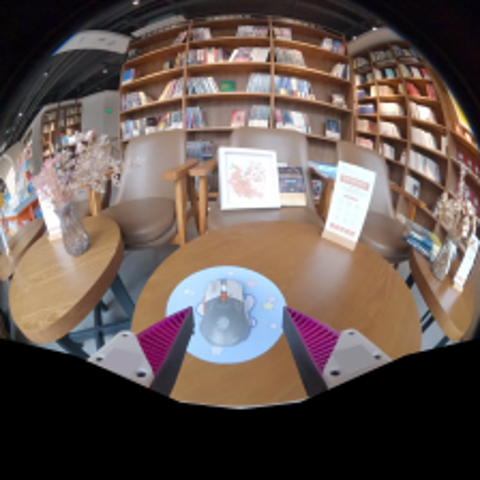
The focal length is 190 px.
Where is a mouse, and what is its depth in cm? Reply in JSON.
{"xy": [223, 322], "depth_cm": 22.6}
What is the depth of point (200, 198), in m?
0.84
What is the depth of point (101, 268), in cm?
34.0
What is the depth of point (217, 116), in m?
1.75
